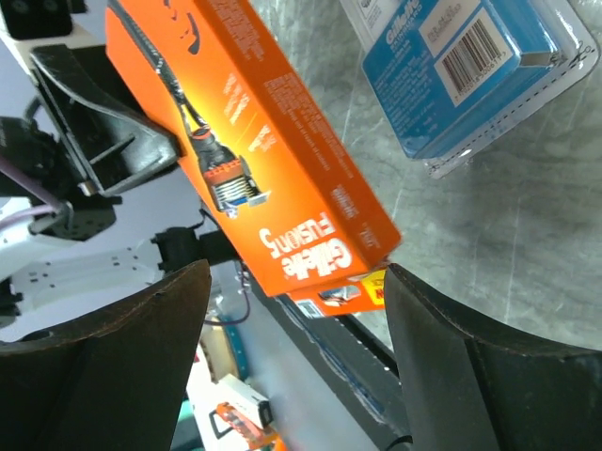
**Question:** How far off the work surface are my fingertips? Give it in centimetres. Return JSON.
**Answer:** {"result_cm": 11.6}

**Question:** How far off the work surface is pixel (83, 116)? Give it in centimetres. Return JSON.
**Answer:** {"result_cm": 18.1}

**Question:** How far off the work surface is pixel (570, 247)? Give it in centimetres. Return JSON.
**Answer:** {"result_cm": 0.0}

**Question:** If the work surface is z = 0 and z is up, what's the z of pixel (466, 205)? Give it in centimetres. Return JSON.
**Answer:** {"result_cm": 0.0}

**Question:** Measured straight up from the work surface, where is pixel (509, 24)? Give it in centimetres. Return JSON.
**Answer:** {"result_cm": 2.2}

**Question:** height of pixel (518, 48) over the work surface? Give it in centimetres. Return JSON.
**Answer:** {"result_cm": 2.3}

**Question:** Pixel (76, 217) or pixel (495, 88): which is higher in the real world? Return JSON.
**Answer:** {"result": "pixel (76, 217)"}

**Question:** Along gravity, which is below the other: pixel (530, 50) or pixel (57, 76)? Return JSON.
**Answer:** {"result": "pixel (530, 50)"}

